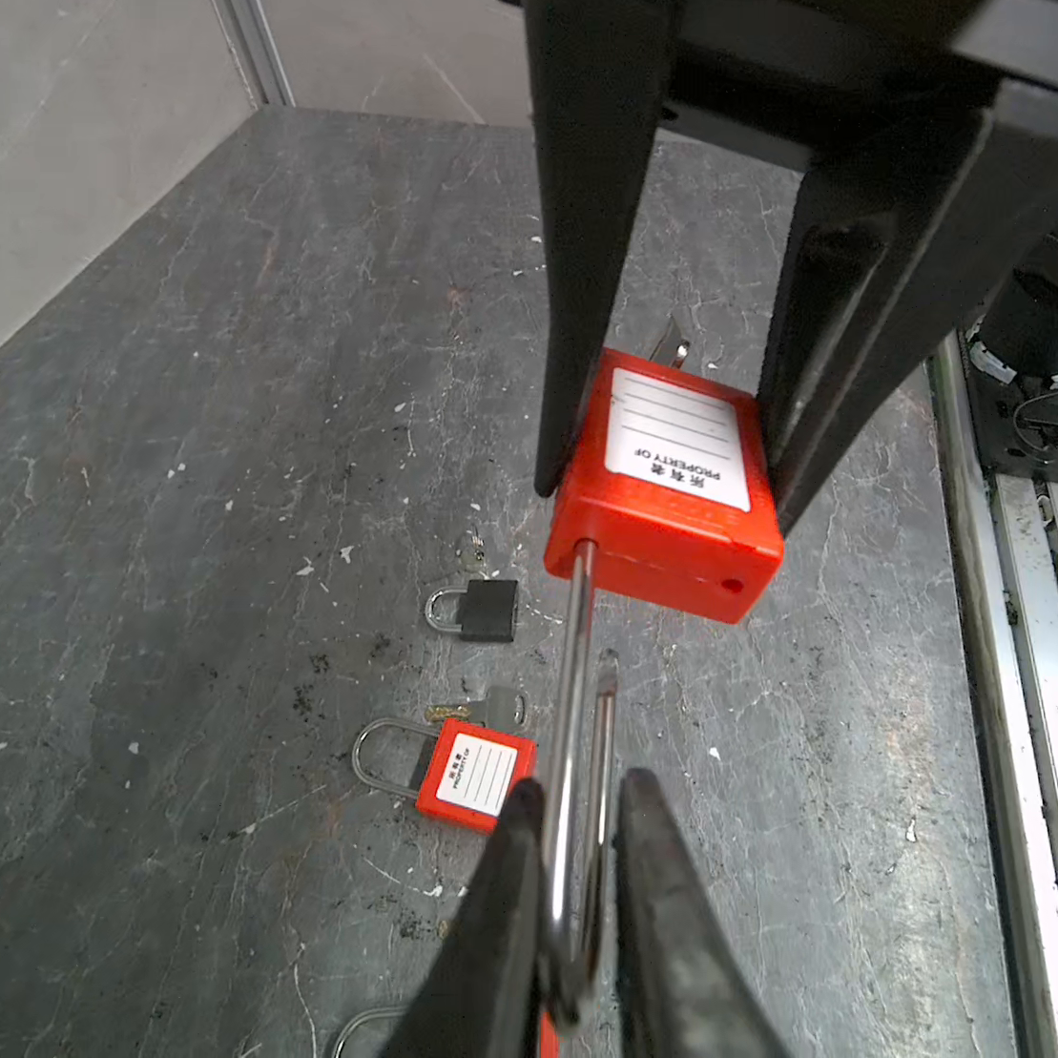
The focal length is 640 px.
Seen from the camera, does reaching the small black padlock at (486, 598) from its left put the hand between the red plastic-bodied padlock at (664, 491) and the small black padlock at (486, 598)?
1) no
2) yes
1)
Loading items starting from the right side of the image, is the red plastic-bodied padlock at (664, 491) loaded before or after the small black padlock at (486, 598)?
1) before
2) after
1)
